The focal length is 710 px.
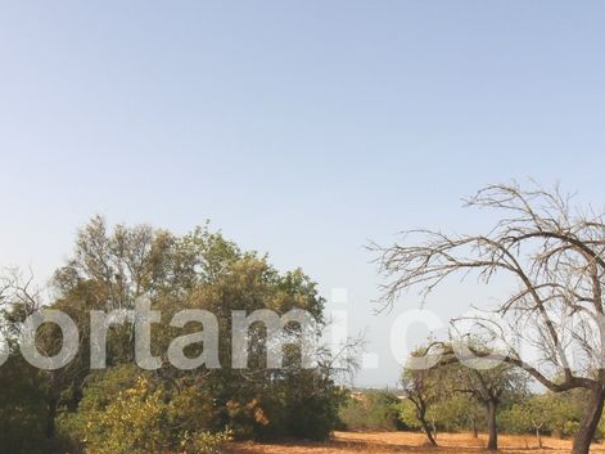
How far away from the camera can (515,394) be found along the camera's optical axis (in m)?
27.2

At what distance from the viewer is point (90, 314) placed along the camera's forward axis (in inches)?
728

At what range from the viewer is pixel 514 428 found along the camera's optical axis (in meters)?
31.6

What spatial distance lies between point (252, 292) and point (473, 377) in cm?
847

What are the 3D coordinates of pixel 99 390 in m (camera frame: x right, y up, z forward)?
(-4.28, -3.47, 14.49)

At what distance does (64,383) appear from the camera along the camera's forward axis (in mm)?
16300

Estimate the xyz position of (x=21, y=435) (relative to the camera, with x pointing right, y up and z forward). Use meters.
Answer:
(-5.01, -3.72, 12.11)

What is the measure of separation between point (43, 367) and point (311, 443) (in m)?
9.18

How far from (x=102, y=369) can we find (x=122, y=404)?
317 inches

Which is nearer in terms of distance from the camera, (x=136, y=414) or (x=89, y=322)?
(x=136, y=414)

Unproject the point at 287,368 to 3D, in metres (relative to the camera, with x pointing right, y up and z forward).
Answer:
(-0.51, -4.43, 21.50)

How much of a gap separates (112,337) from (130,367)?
3024 mm

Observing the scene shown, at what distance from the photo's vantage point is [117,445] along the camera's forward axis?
8.58 m

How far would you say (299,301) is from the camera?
23.6 m

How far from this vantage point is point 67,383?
644 inches

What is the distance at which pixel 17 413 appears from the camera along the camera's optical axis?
12.1 m

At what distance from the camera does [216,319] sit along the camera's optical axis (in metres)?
19.8

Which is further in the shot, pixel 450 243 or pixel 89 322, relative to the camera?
pixel 89 322

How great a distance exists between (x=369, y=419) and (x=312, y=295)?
38.4ft

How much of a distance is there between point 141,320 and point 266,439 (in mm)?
5289
